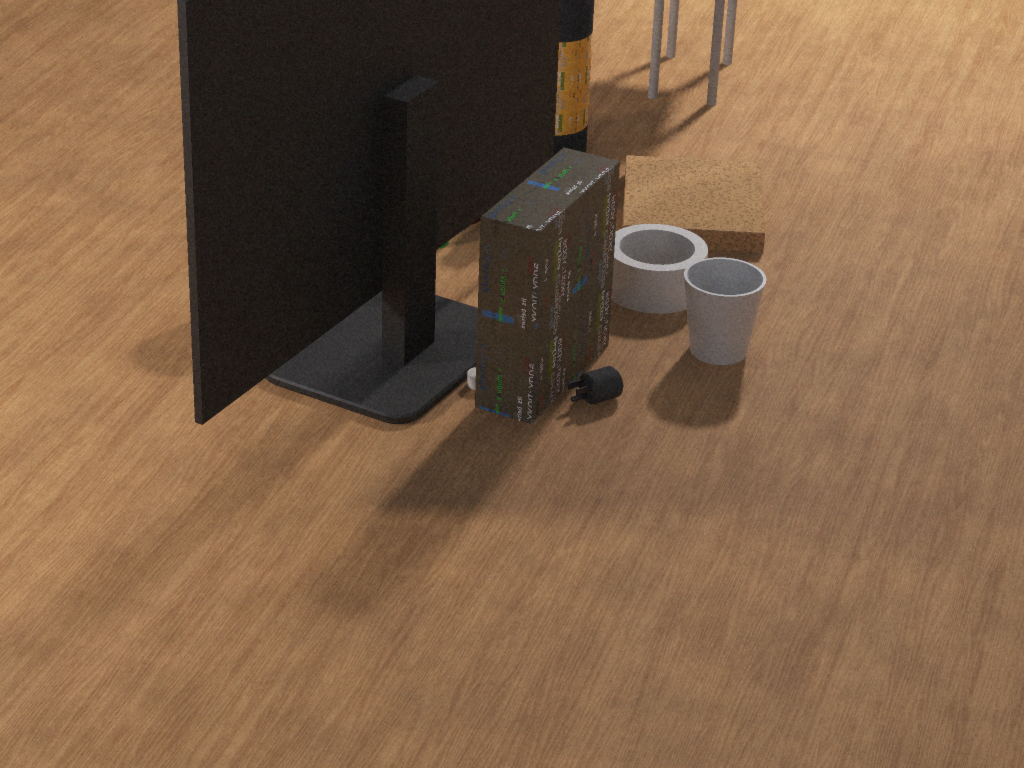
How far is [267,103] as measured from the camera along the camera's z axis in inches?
75.28

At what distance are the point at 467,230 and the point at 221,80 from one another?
25.71 inches

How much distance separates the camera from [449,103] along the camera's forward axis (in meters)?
2.189

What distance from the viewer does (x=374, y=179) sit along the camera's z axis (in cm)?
210.4

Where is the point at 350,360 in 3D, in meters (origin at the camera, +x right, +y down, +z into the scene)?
(-0.152, -0.022, 2.206)

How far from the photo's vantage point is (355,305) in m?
2.139

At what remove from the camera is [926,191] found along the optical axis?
2584 millimetres

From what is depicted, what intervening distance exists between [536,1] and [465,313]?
0.313 m

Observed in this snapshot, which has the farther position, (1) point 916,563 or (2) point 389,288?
(2) point 389,288

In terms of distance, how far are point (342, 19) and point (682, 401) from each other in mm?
488

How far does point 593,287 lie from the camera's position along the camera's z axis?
218.9 cm

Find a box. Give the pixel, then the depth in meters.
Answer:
[545,283], 2.080 meters

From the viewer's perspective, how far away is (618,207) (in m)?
2.524

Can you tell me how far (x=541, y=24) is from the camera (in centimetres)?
231.1

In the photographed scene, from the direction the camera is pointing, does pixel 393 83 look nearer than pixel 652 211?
Yes

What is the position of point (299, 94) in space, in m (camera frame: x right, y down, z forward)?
(-0.177, -0.241, 1.951)

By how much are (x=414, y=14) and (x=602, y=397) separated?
389 millimetres

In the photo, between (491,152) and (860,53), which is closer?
(491,152)
